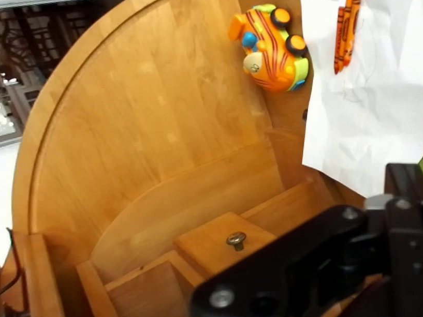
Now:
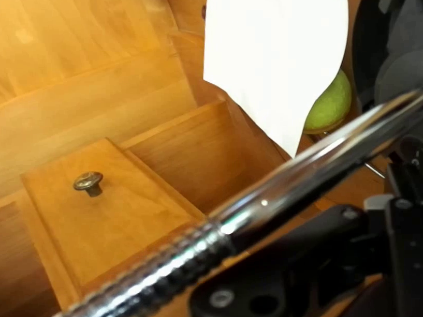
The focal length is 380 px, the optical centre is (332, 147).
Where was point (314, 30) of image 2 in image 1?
[407, 114]
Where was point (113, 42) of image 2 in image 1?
[228, 139]
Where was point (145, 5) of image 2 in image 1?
[252, 111]
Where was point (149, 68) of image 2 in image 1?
[251, 158]
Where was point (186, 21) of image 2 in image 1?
[281, 122]
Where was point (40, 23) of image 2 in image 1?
[183, 127]
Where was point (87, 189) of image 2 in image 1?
[236, 244]
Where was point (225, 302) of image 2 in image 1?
on the gripper
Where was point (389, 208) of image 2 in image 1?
on the gripper
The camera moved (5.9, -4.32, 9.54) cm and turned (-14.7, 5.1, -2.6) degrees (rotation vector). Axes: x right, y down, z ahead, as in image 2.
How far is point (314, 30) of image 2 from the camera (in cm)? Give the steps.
Match in image 1: (407, 114)
Lens distortion: small
With the camera's turn undone = (407, 114) rotated by (14.7, -5.1, 2.6) degrees = (379, 15)
Disparity in x = 379 − 314 = 65 px
Pixels from centre = 379 − 332 = 47 px
Depth = (focal length × move right − pixels from centre × move ahead) ÷ disparity = (380 × 5.9 − 47 × 9.54) ÷ 65 = (2242 − 448.38) ÷ 65 = 1793.62 ÷ 65 = 27.6 cm
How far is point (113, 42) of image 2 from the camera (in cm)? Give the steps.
Match in image 1: (228, 139)
Lens distortion: small
With the camera's turn undone = (228, 139) rotated by (14.7, -5.1, 2.6) degrees = (188, 31)
Disparity in x = 188 − 113 = 75 px
Pixels from centre = 188 − 332 = -144 px
Depth = (focal length × move right − pixels from centre × move ahead) ÷ disparity = (380 × 5.9 − (-144) × 9.54) ÷ 75 = (2242 − (-1373.76)) ÷ 75 = 3615.76 ÷ 75 = 48.2 cm
